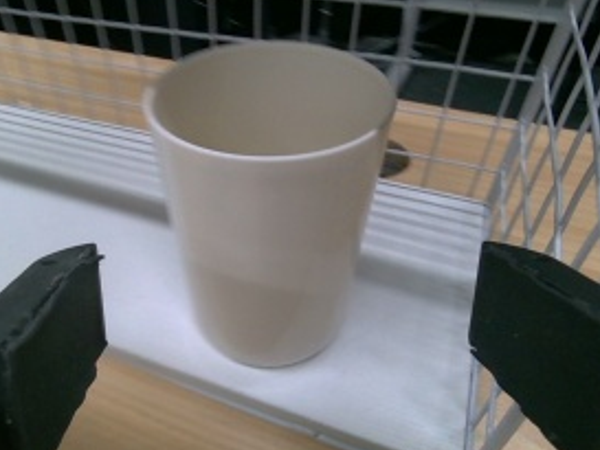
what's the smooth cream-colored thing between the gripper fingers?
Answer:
a cup
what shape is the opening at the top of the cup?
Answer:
round
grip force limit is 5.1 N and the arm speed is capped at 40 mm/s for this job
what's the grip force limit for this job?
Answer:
5.1 N
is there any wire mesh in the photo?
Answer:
yes, there is
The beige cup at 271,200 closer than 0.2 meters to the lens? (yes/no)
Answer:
yes
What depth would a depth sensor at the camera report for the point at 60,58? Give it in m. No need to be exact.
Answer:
~0.42 meters
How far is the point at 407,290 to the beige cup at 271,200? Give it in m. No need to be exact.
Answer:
~0.11 meters
